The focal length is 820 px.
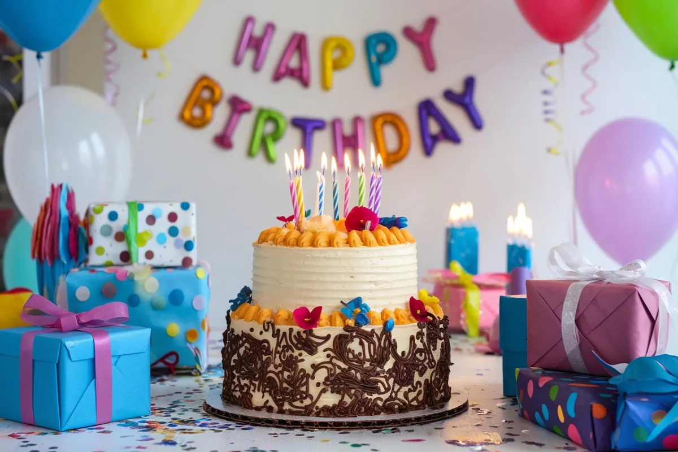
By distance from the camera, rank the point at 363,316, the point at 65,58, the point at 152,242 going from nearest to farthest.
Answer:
1. the point at 363,316
2. the point at 152,242
3. the point at 65,58

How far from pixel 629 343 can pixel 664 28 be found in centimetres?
188

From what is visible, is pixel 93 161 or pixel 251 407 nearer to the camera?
pixel 251 407

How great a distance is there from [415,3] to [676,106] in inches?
62.1

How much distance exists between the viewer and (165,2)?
3.76m

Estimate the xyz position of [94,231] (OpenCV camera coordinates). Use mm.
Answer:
(-960, 23, 3229)

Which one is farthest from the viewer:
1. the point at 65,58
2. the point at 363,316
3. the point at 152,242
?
the point at 65,58

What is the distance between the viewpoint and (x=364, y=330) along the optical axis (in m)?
2.38

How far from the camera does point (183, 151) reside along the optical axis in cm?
464

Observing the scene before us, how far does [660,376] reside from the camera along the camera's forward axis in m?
2.01

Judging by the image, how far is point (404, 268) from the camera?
254 centimetres

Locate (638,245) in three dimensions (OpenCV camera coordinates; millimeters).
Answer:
(1346, 88, 3699)

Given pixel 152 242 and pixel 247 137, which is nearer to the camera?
pixel 152 242

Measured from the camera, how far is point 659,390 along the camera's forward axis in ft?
6.63

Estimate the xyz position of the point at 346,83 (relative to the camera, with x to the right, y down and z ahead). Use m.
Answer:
(0.04, -0.81, 4.70)

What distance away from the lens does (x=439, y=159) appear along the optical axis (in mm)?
4707

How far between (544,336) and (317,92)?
259 cm

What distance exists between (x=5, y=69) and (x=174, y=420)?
3.06 metres

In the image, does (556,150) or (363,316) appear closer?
(363,316)

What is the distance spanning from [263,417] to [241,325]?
298 millimetres

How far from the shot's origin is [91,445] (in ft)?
7.14

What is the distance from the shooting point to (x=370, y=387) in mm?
2393

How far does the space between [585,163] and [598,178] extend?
0.12 m
